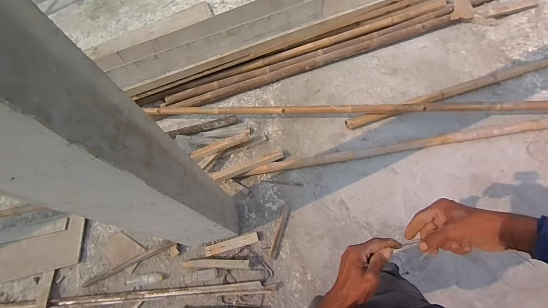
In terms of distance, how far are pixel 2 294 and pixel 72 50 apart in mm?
2219

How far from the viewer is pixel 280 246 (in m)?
1.496

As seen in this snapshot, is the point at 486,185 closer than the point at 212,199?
No

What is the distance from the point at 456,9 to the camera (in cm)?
209.9

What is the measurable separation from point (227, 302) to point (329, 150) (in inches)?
42.73

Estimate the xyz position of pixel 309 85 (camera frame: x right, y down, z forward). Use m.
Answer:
(0.274, -0.528, 1.983)

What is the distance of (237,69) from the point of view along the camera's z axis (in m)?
2.058

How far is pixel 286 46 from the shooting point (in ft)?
6.832

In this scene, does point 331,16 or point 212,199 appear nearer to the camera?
point 212,199

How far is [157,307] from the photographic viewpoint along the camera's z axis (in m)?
1.480

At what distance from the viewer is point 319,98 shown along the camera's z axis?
189.5cm

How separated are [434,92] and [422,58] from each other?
387mm

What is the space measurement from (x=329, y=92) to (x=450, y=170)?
3.037 feet

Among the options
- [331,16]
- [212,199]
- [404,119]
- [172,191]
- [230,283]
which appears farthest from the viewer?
[331,16]

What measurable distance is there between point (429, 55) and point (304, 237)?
1.705 meters

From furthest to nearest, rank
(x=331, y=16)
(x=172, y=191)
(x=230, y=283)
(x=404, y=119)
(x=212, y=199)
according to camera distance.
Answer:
(x=331, y=16) → (x=404, y=119) → (x=230, y=283) → (x=212, y=199) → (x=172, y=191)

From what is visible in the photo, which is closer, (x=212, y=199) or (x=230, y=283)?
(x=212, y=199)

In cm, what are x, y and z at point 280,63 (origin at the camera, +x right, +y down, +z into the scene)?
(5.0, -70.9, 202.2)

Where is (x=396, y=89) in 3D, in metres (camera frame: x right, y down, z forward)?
(0.891, -0.473, 1.884)

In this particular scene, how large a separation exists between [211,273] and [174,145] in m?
0.930

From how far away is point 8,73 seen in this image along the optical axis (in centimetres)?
35.8

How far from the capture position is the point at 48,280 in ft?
5.472

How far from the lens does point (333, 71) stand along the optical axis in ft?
6.581
